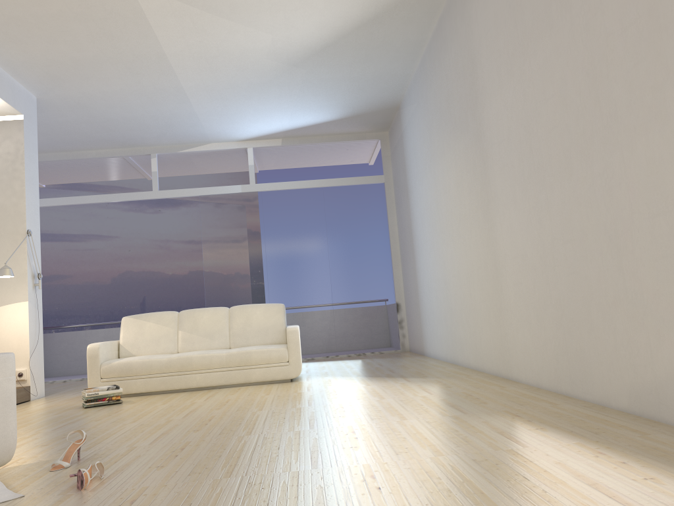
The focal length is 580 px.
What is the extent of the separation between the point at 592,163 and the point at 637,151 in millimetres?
424

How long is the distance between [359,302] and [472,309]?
3.83 meters

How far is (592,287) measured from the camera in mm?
3262

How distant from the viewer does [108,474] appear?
2.63 meters

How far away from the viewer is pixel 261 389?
560 cm

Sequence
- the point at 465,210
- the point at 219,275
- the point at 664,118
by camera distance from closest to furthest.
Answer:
the point at 664,118, the point at 465,210, the point at 219,275

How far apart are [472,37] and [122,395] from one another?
476cm

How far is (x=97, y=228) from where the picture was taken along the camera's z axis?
13546mm

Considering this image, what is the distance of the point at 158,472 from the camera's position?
2.58 meters

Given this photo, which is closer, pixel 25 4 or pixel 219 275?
pixel 25 4

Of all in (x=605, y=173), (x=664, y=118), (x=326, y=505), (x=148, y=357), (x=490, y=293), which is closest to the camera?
(x=326, y=505)

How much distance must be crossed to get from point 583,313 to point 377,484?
188 cm

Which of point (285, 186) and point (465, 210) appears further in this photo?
point (285, 186)

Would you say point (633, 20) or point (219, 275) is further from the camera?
point (219, 275)

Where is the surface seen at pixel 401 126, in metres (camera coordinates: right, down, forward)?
(0.93, -1.83, 8.46)

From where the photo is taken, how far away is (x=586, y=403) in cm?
337

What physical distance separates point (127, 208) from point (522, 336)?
1182cm

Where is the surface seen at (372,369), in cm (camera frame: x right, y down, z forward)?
(40, 132, 660)

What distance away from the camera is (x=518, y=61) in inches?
159

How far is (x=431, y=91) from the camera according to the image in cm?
654

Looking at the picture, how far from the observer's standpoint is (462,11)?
17.1 ft

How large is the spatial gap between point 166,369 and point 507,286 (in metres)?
3.48

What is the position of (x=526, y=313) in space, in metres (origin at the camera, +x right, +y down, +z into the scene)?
(1.38, 0.44, 4.25)
